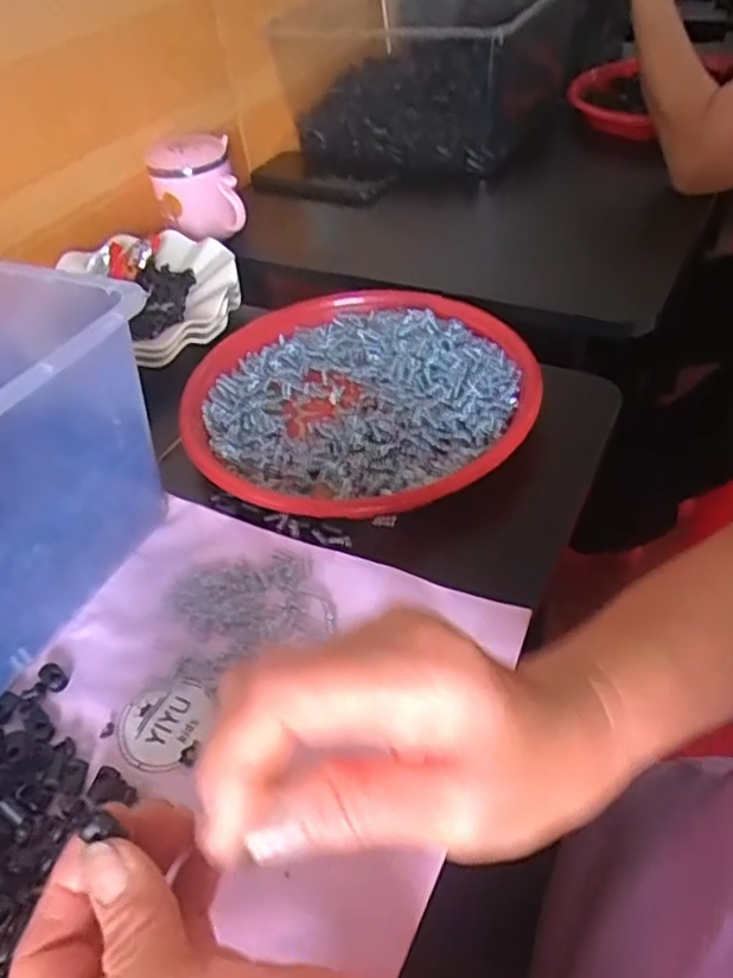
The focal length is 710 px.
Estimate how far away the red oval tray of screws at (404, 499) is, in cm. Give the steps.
Opposite edges: (179, 402), (542, 402)
Real span ≈ 25.6 cm
Span in the image = 542 - 179 = 363 px
Depth = focal length × real span / span in the image = 710 × 25.6 / 363 = 50.1 cm
